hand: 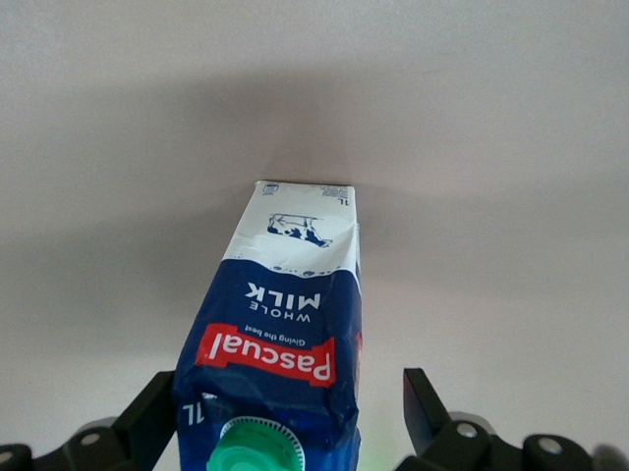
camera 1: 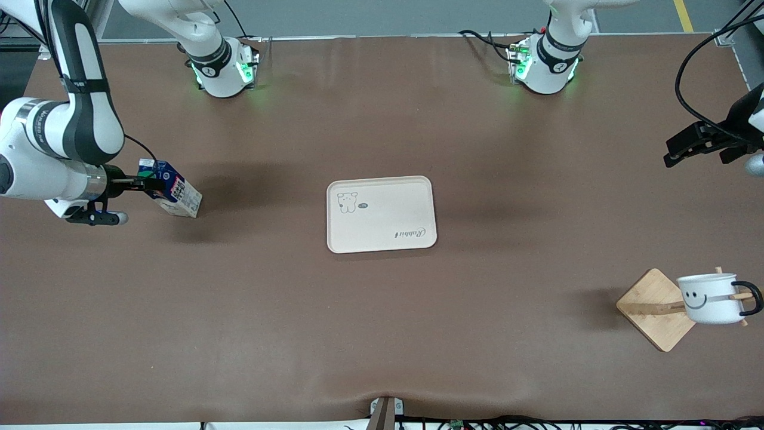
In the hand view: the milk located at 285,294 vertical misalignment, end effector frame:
up 3 centimeters
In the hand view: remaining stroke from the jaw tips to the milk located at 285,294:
2 centimeters
